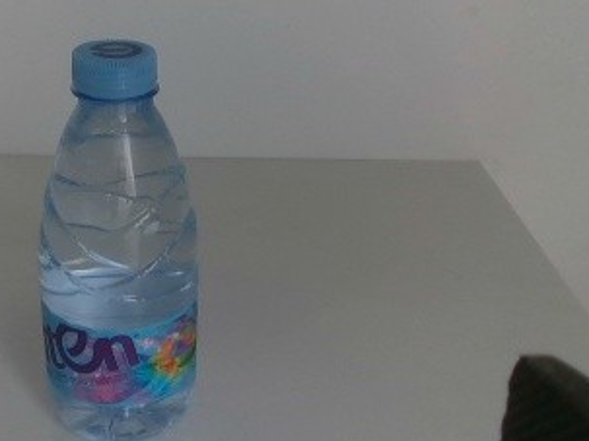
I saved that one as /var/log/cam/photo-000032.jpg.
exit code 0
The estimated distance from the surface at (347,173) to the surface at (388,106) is 59mm.
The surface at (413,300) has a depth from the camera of 500mm.
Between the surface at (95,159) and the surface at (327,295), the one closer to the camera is the surface at (95,159).
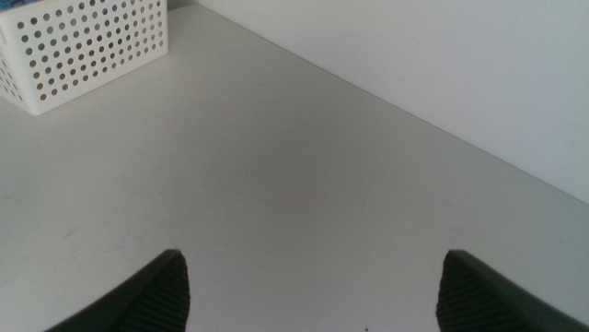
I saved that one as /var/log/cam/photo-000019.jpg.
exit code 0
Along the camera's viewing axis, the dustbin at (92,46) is 555mm out.
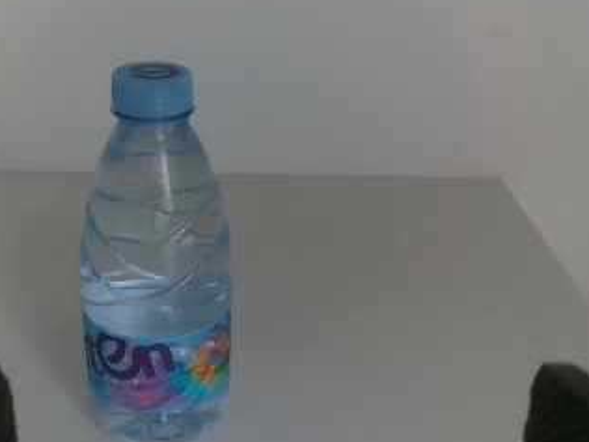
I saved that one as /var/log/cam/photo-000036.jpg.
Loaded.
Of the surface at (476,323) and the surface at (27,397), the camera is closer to the surface at (27,397).
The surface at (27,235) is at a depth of 551mm.
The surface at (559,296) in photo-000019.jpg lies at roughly 426mm from the camera.
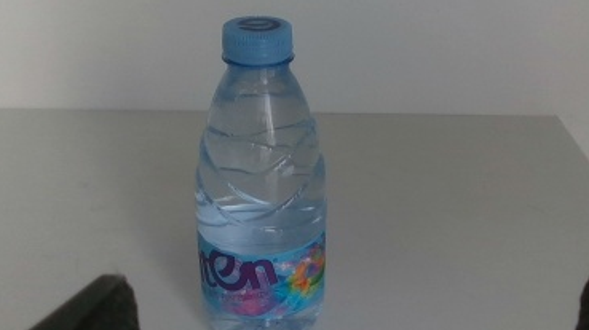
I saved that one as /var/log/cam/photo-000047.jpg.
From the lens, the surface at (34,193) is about 527mm away.
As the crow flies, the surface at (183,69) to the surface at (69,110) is 113mm.
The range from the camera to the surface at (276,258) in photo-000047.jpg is 347mm.
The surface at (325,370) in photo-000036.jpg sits 439mm from the camera.
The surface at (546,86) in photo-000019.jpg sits 511mm from the camera.
